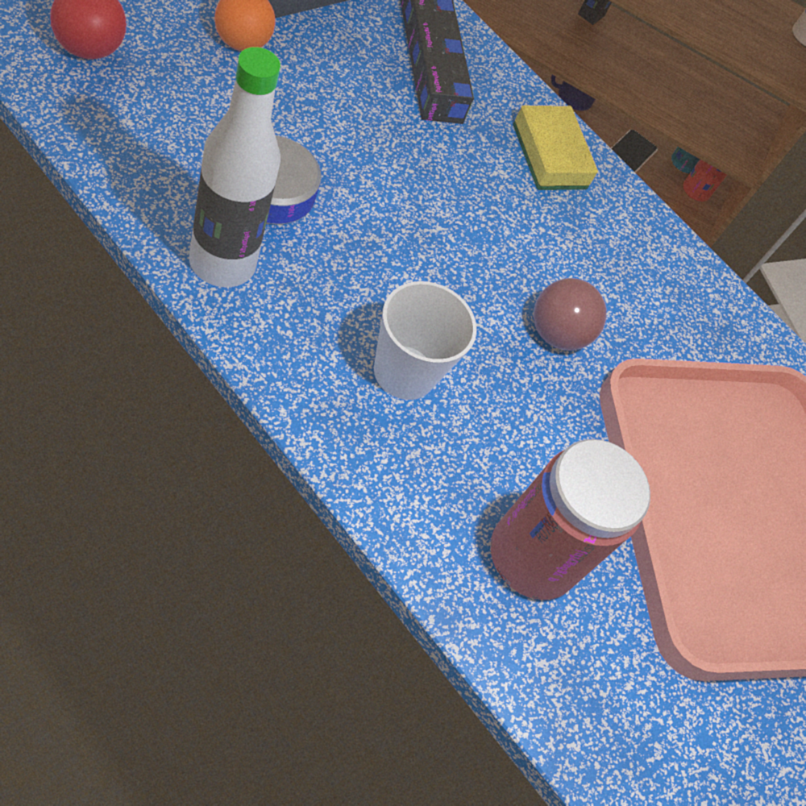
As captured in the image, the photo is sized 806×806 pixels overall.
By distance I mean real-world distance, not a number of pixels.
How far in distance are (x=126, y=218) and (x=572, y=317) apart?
408 millimetres

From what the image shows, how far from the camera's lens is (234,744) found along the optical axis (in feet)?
5.379

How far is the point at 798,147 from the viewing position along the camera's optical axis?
9.109ft

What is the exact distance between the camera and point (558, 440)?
3.038 feet

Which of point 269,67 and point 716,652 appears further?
point 716,652

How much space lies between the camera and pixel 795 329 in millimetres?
2157

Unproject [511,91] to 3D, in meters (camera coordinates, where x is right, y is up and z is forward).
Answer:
(0.120, 0.344, 1.145)

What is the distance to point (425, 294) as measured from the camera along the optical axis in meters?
0.879

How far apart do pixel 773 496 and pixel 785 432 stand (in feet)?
0.250

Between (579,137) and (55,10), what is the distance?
20.90 inches

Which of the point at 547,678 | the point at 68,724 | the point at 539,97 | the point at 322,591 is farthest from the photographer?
the point at 322,591

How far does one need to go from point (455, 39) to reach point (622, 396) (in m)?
0.431

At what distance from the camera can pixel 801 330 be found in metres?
2.161

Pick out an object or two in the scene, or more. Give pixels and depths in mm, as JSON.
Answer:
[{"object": "bottle", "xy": [238, 176], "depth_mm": 797}, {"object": "ball", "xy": [570, 313], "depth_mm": 926}]

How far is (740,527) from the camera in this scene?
92.6 cm

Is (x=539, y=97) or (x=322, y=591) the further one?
(x=322, y=591)

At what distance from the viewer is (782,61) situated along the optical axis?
1.903 m

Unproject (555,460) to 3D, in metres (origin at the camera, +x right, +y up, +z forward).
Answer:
(0.112, -0.042, 0.764)
